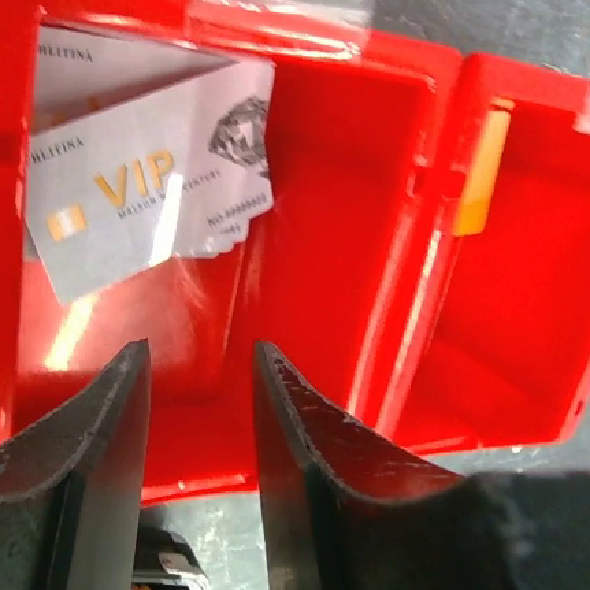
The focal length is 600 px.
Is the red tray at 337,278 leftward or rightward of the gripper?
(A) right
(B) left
A
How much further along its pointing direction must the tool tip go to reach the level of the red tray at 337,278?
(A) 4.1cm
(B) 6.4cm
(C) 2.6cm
A
